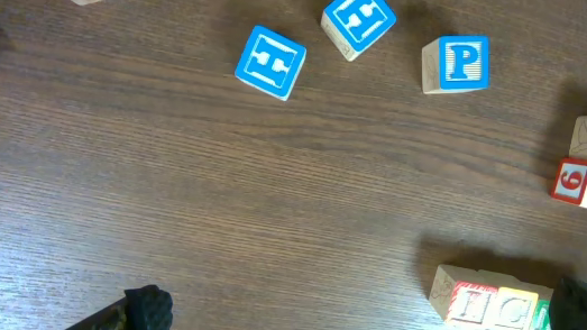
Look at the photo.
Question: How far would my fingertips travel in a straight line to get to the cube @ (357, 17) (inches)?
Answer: 6.3 inches

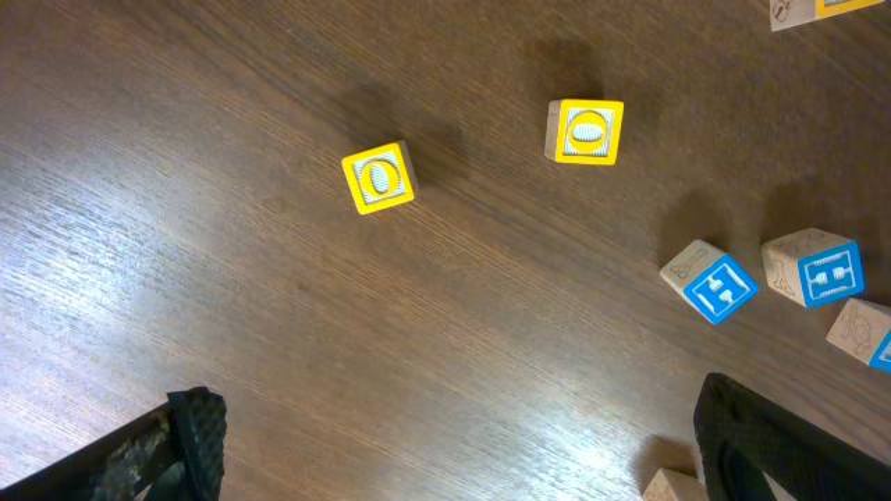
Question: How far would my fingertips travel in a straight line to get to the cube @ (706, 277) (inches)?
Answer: 7.9 inches

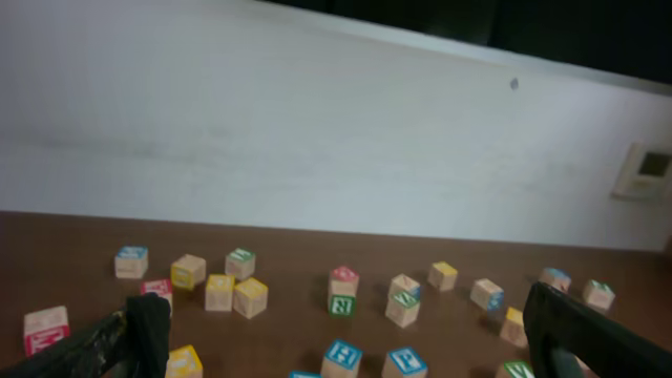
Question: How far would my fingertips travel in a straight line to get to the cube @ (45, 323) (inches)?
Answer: 14.3 inches

